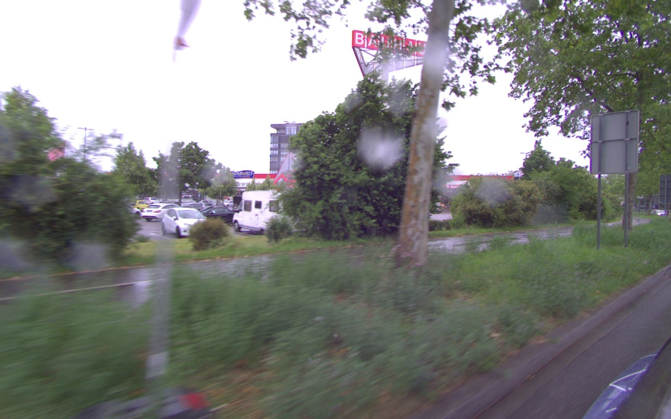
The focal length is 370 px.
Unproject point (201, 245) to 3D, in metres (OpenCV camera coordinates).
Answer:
(-4.14, 1.08, 11.43)

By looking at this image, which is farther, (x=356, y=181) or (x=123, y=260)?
(x=356, y=181)

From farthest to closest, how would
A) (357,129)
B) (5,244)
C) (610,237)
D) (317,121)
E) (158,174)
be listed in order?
(158,174)
(317,121)
(357,129)
(610,237)
(5,244)

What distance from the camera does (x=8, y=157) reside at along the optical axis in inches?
294

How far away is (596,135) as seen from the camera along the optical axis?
11372mm

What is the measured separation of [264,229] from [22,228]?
6.66 metres

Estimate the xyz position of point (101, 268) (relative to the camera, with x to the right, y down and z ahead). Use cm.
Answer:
(-502, 122, 789)

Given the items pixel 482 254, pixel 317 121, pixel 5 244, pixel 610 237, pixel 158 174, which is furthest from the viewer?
pixel 158 174

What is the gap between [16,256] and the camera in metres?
7.43

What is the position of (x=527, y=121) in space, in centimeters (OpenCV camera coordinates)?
(851, -378, 1692)

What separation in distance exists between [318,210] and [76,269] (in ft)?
24.2

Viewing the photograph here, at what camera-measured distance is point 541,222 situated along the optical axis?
26.2 metres

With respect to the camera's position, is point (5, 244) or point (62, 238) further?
point (62, 238)

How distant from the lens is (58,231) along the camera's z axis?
8.07 m

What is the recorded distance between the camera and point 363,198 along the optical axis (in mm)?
14731

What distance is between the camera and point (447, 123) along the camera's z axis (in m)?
16.0

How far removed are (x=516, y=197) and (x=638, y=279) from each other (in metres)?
17.1

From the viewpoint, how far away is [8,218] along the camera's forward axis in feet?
24.2

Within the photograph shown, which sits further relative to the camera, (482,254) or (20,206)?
(482,254)

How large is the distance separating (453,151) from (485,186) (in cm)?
842

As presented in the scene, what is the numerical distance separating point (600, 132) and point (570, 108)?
776cm

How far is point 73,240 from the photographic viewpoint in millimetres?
8048

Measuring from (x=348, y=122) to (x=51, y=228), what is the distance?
12.0 metres
